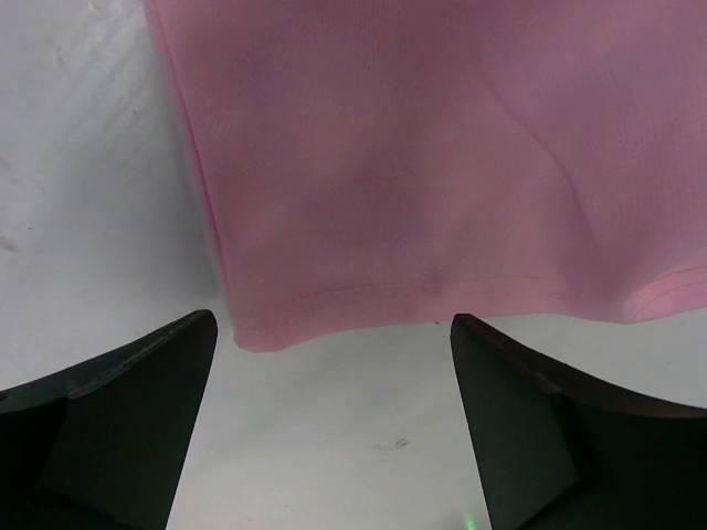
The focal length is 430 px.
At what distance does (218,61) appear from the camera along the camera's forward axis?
0.111 metres

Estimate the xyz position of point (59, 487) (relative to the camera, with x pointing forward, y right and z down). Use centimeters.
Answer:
(7.0, -4.8, 3.5)

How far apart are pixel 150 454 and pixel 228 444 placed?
0.115 metres

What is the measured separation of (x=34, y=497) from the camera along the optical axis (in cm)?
6.6

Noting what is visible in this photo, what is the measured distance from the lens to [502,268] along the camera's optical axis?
0.161 meters

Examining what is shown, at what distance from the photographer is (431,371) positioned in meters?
0.193

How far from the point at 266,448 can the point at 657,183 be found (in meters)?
0.200

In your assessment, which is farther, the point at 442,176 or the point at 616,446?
the point at 442,176

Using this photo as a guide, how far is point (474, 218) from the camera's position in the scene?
14.7 centimetres

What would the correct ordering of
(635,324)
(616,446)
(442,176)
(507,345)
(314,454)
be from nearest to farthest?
1. (616,446)
2. (507,345)
3. (442,176)
4. (635,324)
5. (314,454)

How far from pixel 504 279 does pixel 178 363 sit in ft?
0.386

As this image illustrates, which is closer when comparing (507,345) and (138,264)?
(507,345)

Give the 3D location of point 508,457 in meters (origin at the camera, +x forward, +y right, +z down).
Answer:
(0.101, 0.038, 0.044)

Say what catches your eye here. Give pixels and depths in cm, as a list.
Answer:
- hem (420, 306): 16.8 cm

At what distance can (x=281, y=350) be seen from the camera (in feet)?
0.567

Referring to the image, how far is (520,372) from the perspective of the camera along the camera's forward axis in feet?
0.309

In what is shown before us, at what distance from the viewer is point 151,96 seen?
115 mm

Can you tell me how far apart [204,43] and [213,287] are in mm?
79
